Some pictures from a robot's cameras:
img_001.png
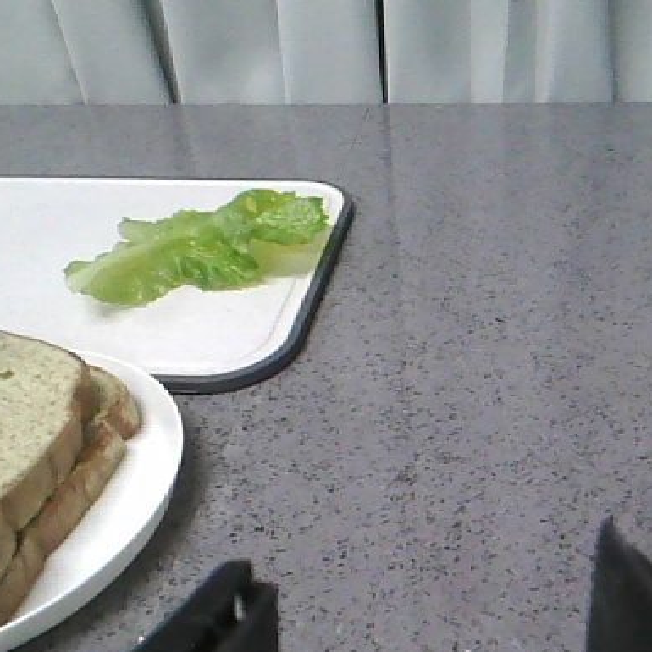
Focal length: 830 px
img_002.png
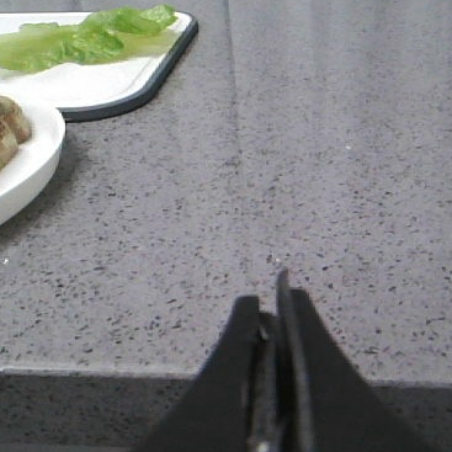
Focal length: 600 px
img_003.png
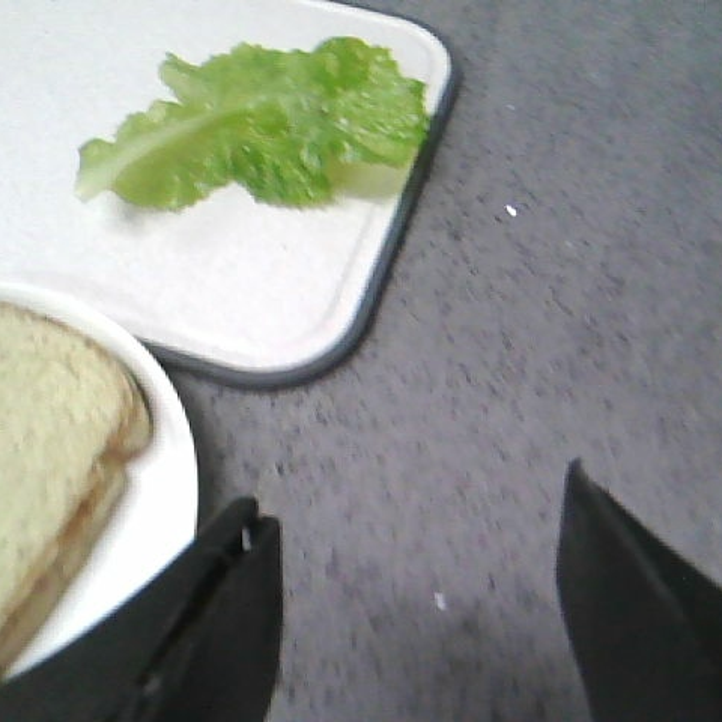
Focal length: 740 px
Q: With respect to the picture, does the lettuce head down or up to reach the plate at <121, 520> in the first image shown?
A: down
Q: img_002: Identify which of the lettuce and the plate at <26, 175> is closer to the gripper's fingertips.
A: plate
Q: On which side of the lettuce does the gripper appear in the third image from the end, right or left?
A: right
